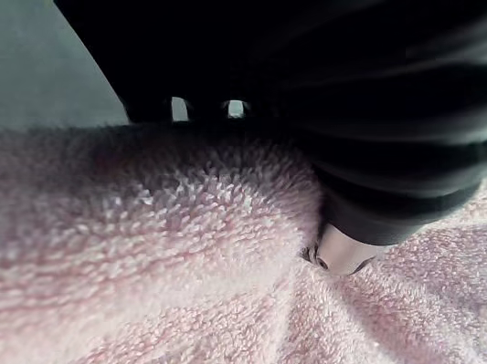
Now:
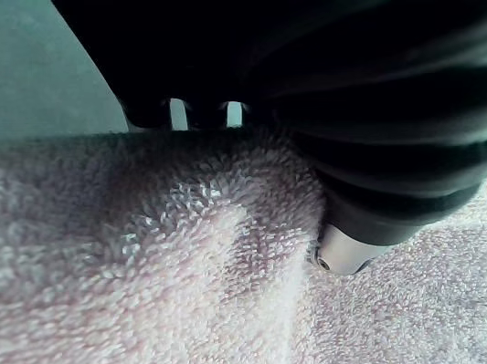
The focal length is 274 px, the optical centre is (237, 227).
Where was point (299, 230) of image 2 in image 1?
moved
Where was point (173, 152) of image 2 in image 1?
moved
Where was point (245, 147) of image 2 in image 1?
moved
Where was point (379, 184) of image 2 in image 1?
on the gripper
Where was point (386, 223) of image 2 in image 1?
on the gripper
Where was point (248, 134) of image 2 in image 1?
on the gripper
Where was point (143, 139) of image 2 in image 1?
on the gripper
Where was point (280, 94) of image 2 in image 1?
on the gripper
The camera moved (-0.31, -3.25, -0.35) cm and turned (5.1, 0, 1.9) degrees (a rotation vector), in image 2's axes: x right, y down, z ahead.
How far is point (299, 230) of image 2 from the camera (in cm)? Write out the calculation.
In image 1: it moved, so can't triangulate
Estimated depth ≈ 7.7 cm
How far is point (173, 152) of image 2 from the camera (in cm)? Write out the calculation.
In image 1: it moved, so can't triangulate
Estimated depth ≈ 7.8 cm
